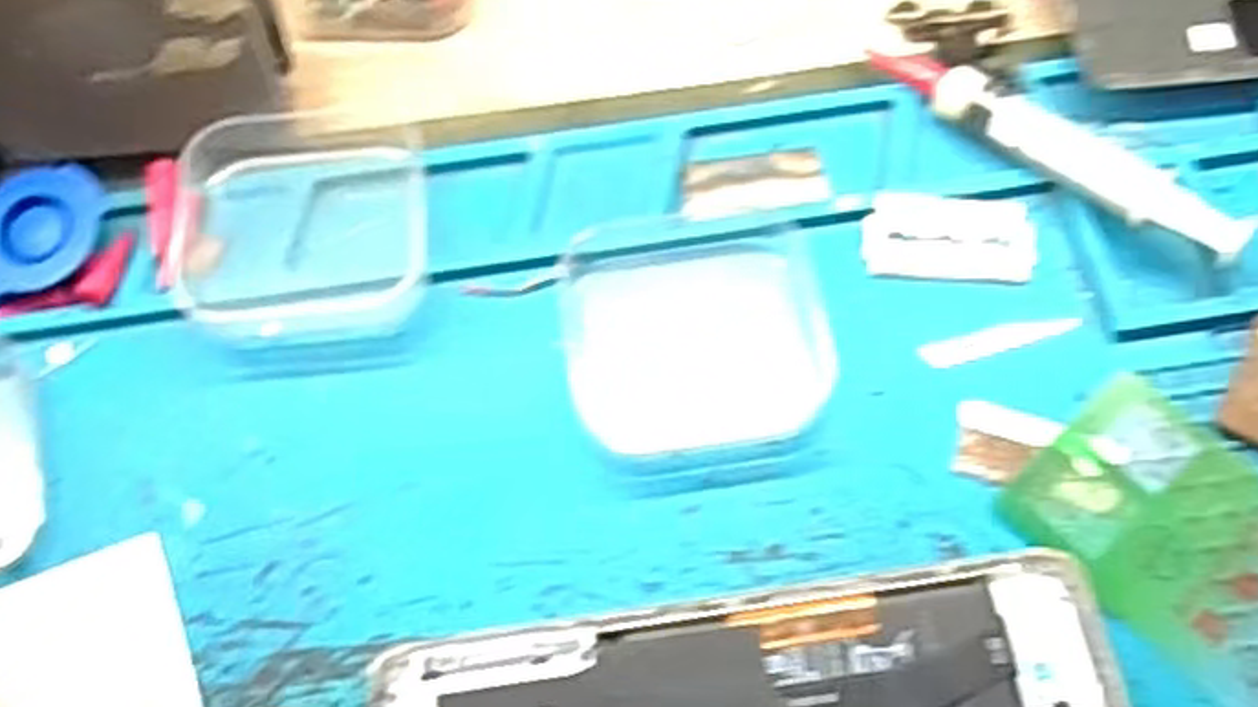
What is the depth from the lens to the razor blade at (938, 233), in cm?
31.9
